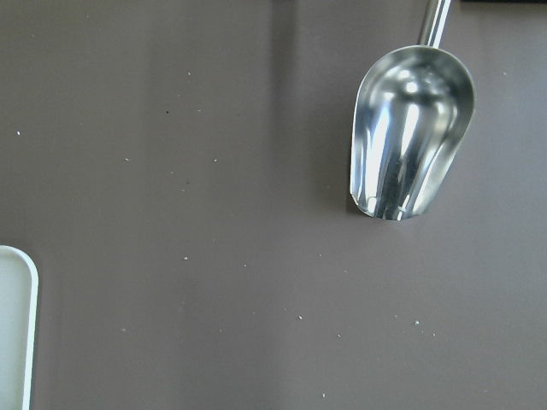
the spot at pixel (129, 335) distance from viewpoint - 36.0 centimetres.
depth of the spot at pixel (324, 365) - 34.9 centimetres.
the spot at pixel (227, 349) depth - 35.4 centimetres.
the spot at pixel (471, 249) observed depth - 35.5 centimetres.
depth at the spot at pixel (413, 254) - 35.7 centimetres.
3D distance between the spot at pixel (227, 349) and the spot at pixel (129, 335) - 9.1 centimetres.
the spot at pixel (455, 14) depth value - 38.3 centimetres.
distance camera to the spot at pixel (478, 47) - 37.8 centimetres.
